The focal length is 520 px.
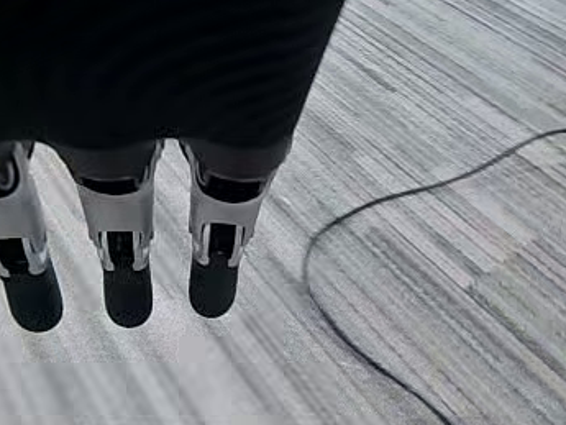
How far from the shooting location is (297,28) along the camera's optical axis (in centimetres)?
6.1

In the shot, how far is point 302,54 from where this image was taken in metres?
0.07

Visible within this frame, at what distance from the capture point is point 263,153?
82 millimetres

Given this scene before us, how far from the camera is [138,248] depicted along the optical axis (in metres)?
0.14

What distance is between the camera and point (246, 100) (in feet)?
0.22

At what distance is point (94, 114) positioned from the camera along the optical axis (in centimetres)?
6.1

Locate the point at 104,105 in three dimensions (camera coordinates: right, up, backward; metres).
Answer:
(-0.020, 0.012, -0.060)

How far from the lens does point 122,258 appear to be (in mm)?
141

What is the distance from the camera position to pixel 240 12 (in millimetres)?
56

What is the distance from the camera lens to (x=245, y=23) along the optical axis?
5.8 centimetres

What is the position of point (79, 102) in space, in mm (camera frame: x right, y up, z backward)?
(-22, 12, -59)

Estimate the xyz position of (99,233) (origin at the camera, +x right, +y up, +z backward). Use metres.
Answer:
(-0.048, -0.006, -0.134)
